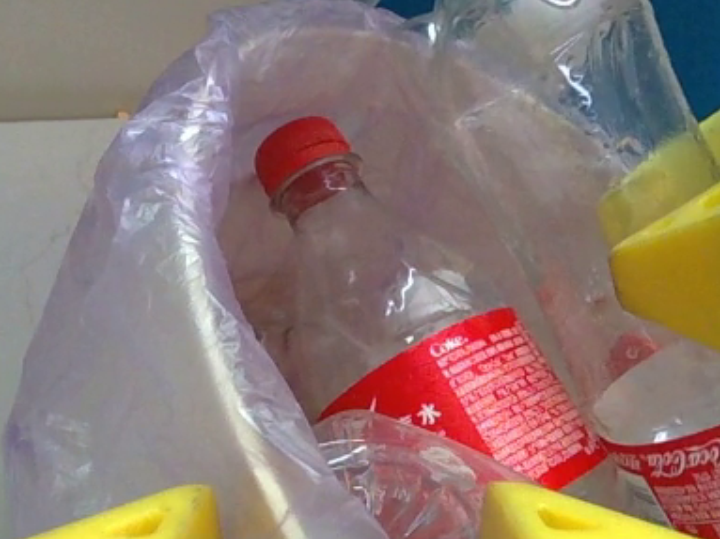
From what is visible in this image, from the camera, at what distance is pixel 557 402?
186 millimetres

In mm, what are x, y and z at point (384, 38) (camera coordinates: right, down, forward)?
(7, -71, 225)

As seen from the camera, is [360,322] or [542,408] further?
[360,322]

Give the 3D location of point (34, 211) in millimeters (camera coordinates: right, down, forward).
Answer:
(-230, -41, 514)

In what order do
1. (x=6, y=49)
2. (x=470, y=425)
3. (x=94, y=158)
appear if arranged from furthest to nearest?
(x=94, y=158) > (x=6, y=49) > (x=470, y=425)

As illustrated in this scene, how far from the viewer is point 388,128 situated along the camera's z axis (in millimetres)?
243

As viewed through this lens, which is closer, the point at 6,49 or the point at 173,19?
the point at 6,49

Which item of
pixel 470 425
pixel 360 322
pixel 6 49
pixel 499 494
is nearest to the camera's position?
pixel 499 494

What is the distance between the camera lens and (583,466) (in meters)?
0.18

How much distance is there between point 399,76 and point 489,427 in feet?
0.38

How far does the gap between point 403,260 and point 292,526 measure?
120 mm

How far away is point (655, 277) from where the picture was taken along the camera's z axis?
0.15 m

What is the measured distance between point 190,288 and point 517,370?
0.10m

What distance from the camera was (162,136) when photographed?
0.471ft

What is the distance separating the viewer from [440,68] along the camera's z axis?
9.39 inches

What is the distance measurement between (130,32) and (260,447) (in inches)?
22.75

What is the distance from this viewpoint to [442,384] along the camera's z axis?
0.602 feet

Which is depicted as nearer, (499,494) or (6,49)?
(499,494)

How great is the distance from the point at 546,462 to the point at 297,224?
0.10 meters

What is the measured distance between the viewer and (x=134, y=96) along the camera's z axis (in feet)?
2.19

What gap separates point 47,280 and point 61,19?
208 mm

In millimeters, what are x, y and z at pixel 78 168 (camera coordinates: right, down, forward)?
(-221, -80, 570)

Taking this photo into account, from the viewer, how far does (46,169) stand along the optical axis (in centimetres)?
54.8
